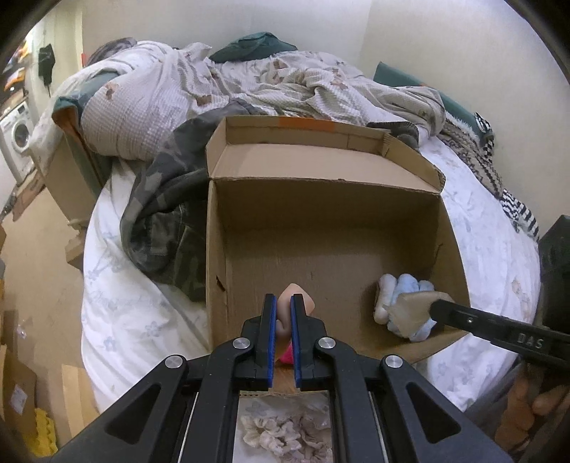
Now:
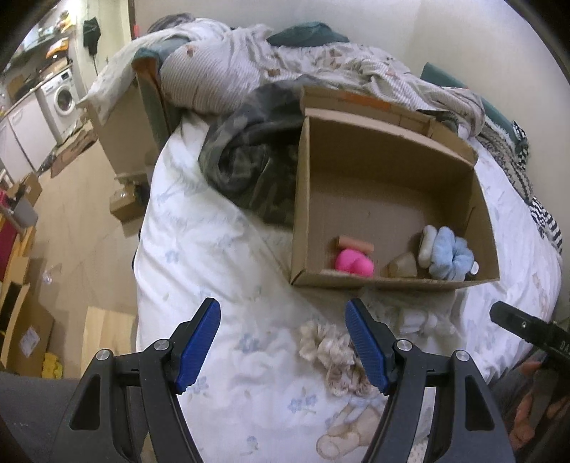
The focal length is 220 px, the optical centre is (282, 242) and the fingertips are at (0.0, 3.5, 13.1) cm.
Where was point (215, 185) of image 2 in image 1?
[135, 263]
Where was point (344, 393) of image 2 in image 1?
out of view
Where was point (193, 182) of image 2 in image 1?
[118, 256]
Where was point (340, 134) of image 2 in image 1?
[259, 192]
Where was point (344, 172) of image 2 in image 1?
[278, 226]
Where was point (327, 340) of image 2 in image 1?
[266, 433]
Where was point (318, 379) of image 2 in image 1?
[269, 457]
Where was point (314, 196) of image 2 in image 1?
[243, 265]
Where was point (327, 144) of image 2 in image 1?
[248, 202]
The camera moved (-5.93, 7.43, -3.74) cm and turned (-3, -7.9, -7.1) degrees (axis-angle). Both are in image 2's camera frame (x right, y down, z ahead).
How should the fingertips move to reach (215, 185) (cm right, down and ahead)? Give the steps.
In image 1: (135, 263)
Lens distortion: too large to triangulate
Estimated depth ~ 29.6 cm
Right of the camera ~ -9.6 cm
Down from the camera ~ -8.2 cm
Offset = (right, down, depth) - fingertips = (-9.6, -8.2, 29.6) - (0.0, 3.5, 13.1) = (-9.6, -11.7, 16.5) cm
Is that point where the fingertips would close? no
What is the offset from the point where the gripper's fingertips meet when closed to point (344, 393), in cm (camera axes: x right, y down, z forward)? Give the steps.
In image 1: out of view, so can't triangulate
Estimated depth ~ 18.9 cm
Right of the camera ~ 6.6 cm
Down from the camera ~ 16.2 cm
Offset = (right, down, depth) - fingertips = (6.6, 16.2, 18.9) - (0.0, 3.5, 13.1) = (6.6, 12.7, 5.8) cm
Is that point where the fingertips would close? no
